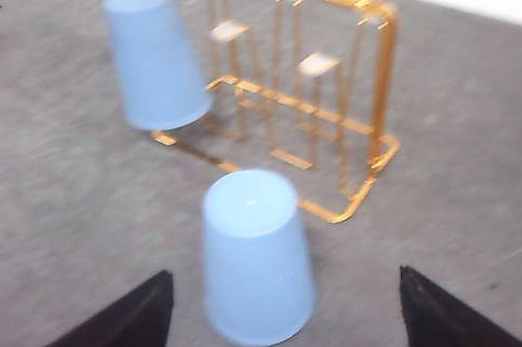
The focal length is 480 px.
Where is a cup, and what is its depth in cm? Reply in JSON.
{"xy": [166, 96], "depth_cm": 42.6}
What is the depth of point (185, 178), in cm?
45.4
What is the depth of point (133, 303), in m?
0.10
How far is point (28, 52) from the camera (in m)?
0.62
